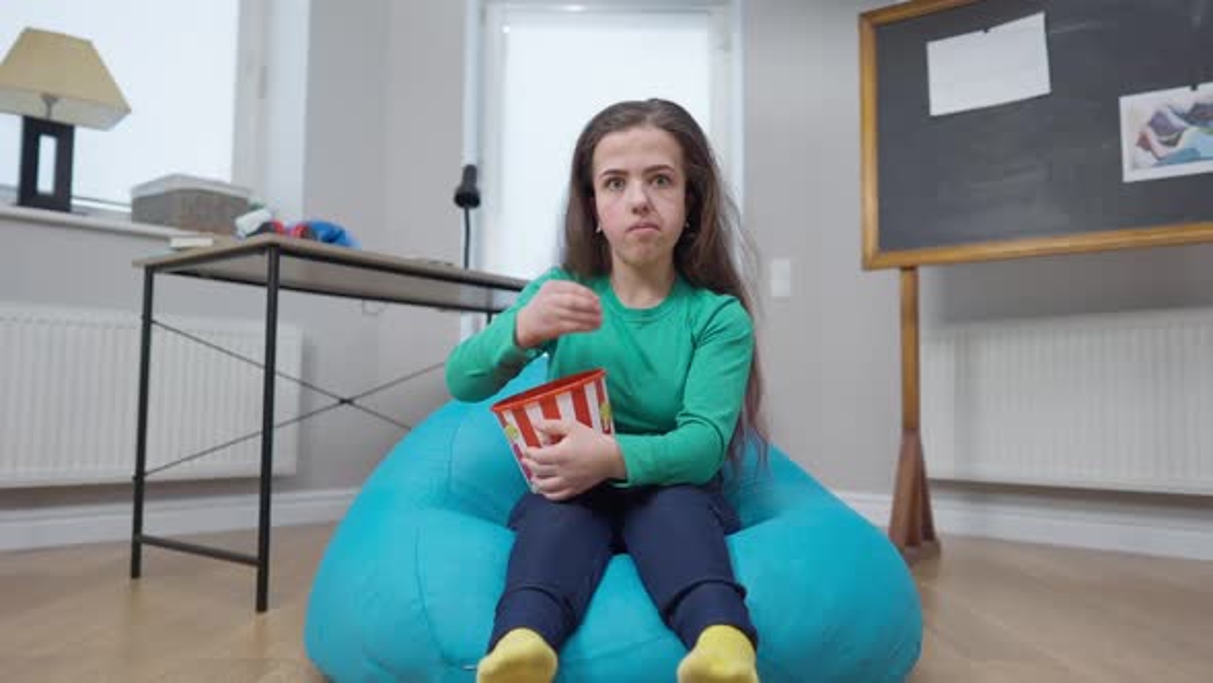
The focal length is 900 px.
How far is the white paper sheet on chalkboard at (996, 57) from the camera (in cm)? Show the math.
Edge pixels: (927, 80), (1048, 52)
Physical size ≈ 32.8 cm
Size in pixels = √((1048 − 927)² + (80 − 52)²) = 124 px
Depth = focal length × physical size / size in pixels = 900 × 32.8 / 124 = 238.1 cm
